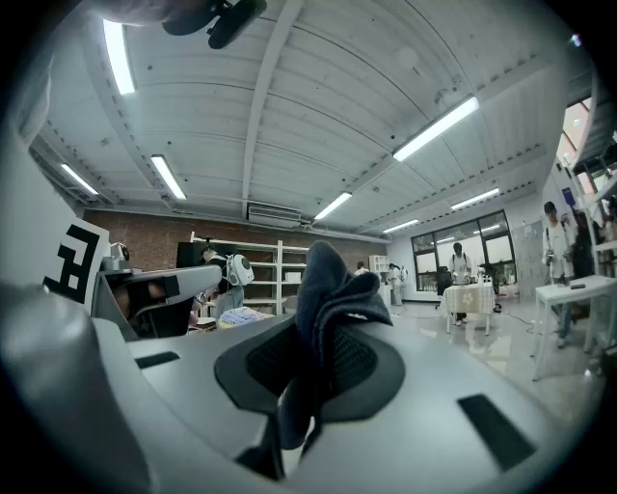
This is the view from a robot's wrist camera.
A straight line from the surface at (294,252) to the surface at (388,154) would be ten feet long.
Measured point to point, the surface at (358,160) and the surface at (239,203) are nine feet apart.
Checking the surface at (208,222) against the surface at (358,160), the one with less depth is the surface at (358,160).
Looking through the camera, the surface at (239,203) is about eleven feet away.
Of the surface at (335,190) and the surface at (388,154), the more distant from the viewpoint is the surface at (335,190).
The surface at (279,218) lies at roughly twelve feet from the camera.
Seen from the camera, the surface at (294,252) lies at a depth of thirteen feet.
